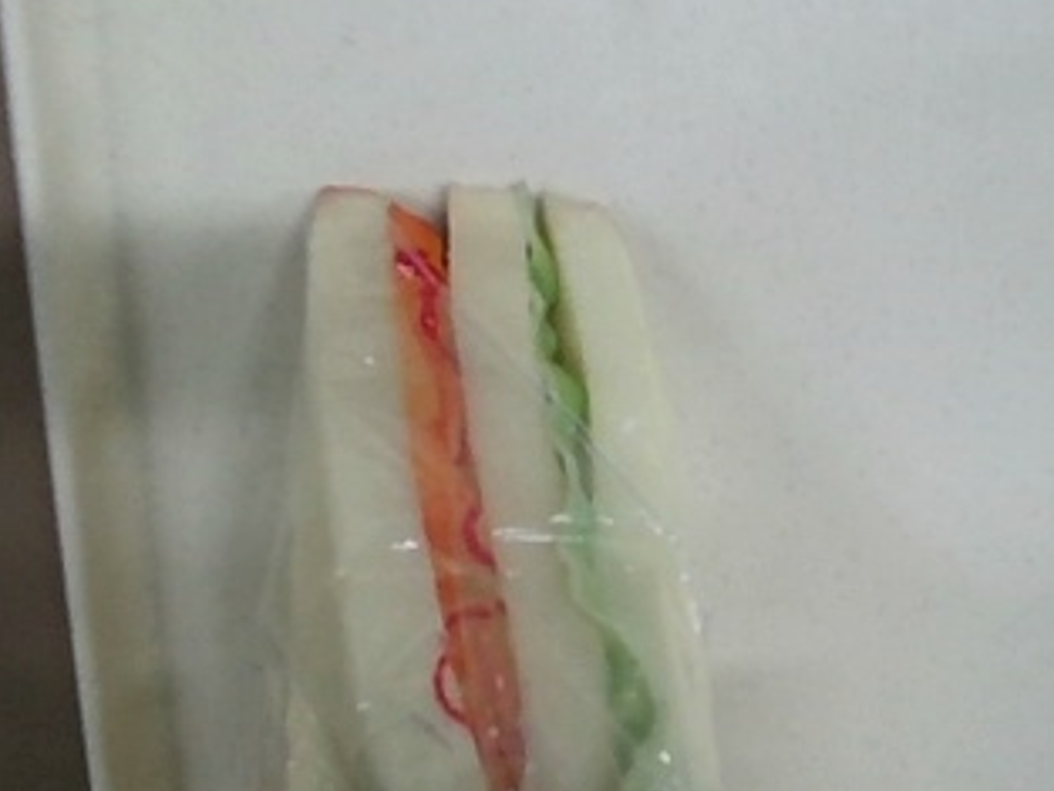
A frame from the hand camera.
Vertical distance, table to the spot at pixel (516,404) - 4 cm
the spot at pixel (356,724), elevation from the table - 7 cm
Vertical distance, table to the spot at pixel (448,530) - 5 cm
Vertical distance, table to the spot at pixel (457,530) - 5 cm
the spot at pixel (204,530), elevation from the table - 0 cm
